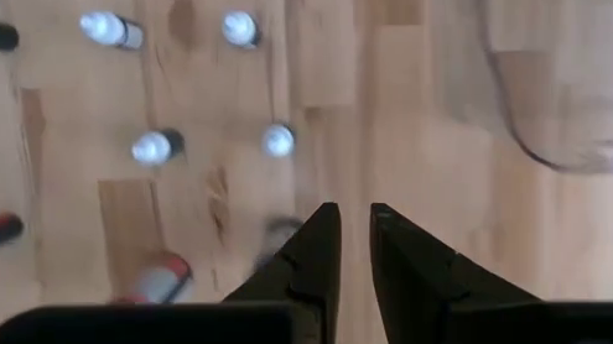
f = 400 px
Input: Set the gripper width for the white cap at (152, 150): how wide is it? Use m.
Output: 0.020
